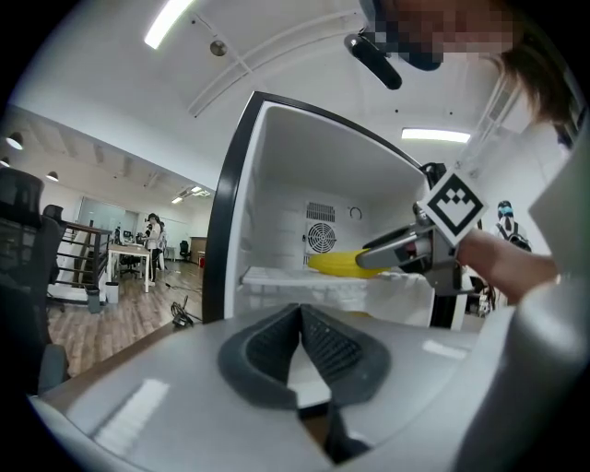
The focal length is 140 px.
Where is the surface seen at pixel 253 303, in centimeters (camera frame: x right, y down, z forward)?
(-10.8, 16.6, 30.7)

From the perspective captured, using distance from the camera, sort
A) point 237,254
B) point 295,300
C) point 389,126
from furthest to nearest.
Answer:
point 389,126 → point 295,300 → point 237,254

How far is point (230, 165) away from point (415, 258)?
0.836 feet

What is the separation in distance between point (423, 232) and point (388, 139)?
279.7 centimetres

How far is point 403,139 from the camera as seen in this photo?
6.098ft

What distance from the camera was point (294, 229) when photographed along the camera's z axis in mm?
365

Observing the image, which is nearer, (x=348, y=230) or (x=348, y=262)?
(x=348, y=262)

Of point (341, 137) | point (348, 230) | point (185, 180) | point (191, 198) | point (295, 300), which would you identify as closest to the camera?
point (341, 137)

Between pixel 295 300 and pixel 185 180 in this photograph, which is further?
pixel 185 180

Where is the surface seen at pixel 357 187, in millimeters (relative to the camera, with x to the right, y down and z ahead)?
(162, -130, 354)

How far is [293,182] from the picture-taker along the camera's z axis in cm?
34.8

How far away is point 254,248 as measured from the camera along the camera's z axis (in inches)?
12.81

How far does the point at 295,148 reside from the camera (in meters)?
0.233

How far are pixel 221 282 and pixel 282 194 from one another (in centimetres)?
29.4

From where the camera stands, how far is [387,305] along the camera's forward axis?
32.0cm

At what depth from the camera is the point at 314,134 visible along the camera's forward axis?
0.202 meters

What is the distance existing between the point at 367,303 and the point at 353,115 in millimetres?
2934

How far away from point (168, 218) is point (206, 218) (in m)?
1.471

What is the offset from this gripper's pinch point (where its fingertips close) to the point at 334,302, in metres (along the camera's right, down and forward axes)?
(0.096, 0.142, 0.260)

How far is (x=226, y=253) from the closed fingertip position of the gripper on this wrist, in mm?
84

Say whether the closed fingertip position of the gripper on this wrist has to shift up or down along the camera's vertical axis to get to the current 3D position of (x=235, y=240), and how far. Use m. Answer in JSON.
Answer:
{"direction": "up", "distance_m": 0.048}

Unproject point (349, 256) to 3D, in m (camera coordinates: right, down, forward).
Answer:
(0.091, 0.038, 0.235)

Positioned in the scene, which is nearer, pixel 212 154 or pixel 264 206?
pixel 264 206

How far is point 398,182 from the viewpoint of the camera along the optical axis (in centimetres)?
29.5

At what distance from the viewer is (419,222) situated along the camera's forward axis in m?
0.170

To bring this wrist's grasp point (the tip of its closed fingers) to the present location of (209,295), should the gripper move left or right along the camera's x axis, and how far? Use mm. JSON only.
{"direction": "left", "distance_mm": 90}

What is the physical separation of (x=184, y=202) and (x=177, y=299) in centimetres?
356.2
